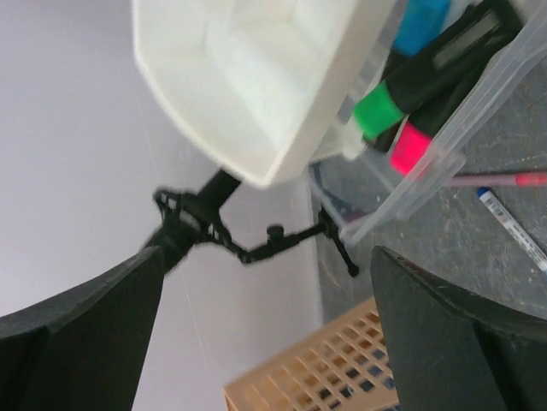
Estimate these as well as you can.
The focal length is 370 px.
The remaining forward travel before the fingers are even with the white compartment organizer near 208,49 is 0.230 m.
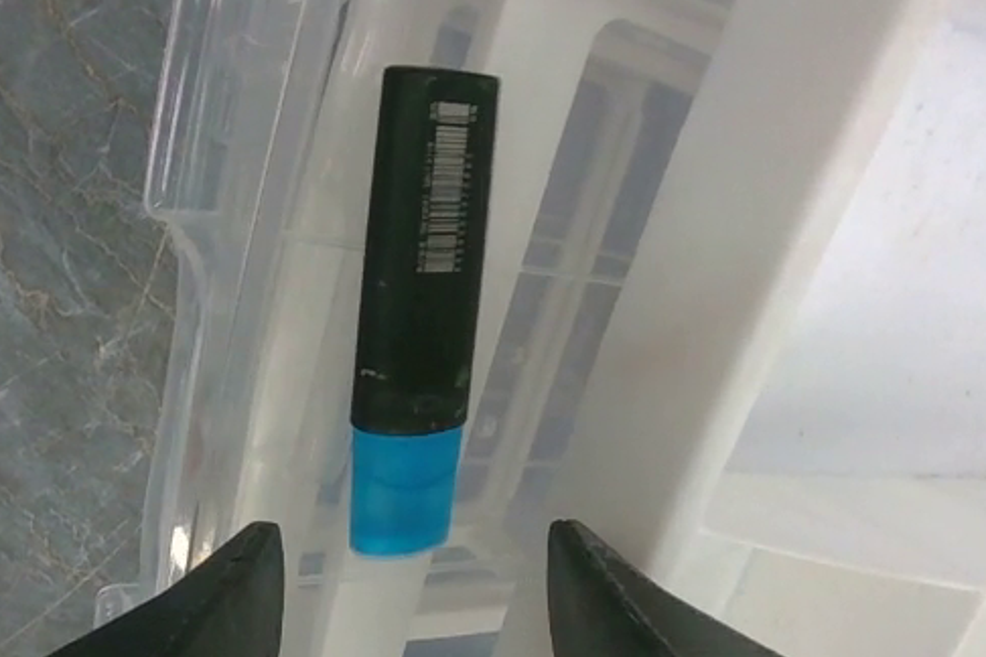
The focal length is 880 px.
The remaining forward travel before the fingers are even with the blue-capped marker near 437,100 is 0.071 m.
